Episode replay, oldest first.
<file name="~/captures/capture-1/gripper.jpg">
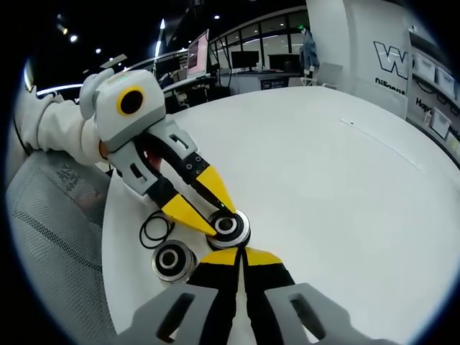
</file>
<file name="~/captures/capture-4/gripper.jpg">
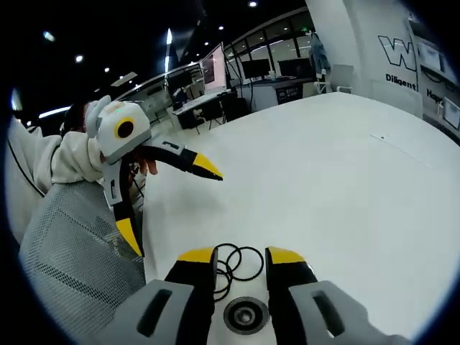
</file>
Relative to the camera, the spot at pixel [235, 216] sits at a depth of 21 cm.
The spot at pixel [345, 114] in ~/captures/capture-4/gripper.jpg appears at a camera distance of 42 cm.
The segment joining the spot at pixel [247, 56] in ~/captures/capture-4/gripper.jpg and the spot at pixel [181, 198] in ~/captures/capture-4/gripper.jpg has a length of 479 cm.
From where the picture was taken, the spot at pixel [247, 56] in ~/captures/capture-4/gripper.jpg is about 344 cm away.
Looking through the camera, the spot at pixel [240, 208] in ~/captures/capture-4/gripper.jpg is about 22 cm away.
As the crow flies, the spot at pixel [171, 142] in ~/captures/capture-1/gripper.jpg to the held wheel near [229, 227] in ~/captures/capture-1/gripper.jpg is 10 cm.
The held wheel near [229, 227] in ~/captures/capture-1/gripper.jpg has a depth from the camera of 13 cm.
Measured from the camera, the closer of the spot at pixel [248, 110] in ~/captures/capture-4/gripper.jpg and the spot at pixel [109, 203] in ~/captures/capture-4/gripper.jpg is the spot at pixel [109, 203] in ~/captures/capture-4/gripper.jpg.
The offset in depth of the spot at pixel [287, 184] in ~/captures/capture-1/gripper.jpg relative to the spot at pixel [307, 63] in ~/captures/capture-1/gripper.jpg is -143 cm.
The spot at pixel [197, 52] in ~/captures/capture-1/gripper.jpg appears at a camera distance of 58 cm.
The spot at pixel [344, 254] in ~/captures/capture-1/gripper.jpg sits 10 cm from the camera.
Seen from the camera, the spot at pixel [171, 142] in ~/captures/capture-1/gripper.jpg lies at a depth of 14 cm.
